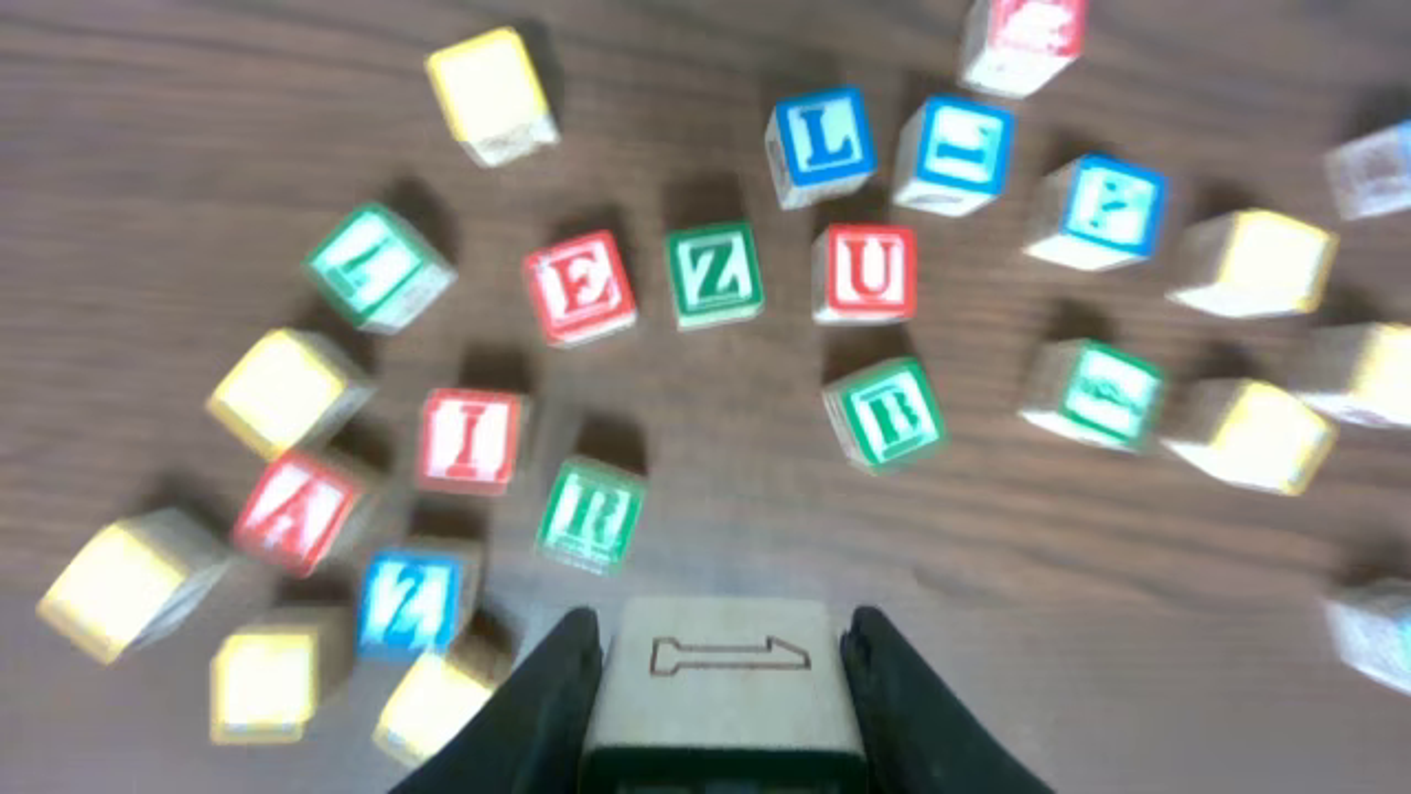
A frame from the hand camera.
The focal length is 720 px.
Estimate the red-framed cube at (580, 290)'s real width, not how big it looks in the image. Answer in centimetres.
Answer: approx. 3.3 cm
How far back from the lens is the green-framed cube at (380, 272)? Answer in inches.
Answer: approx. 9.4 in
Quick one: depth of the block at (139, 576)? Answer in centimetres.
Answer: approx. 23.4 cm
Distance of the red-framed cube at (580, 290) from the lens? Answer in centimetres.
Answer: approx. 24.2 cm
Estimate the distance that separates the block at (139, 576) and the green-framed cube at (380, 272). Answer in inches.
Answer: approx. 5.0 in
